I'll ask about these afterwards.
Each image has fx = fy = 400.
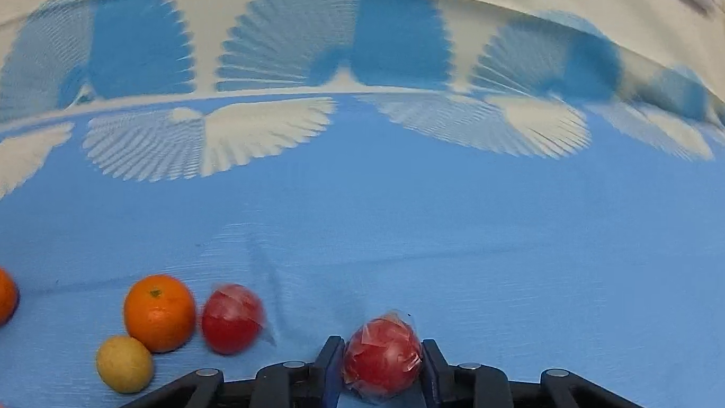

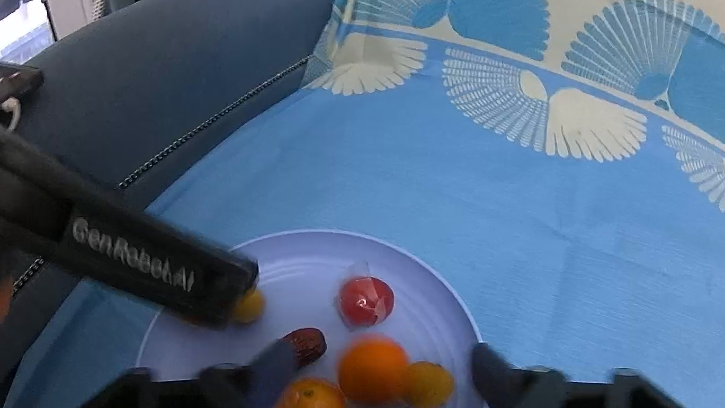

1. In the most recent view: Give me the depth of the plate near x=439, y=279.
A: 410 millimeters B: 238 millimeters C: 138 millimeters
B: 238 millimeters
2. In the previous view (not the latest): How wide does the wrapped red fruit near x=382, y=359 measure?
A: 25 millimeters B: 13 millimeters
A: 25 millimeters
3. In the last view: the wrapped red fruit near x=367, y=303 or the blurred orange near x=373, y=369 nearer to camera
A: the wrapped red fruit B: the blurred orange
B: the blurred orange
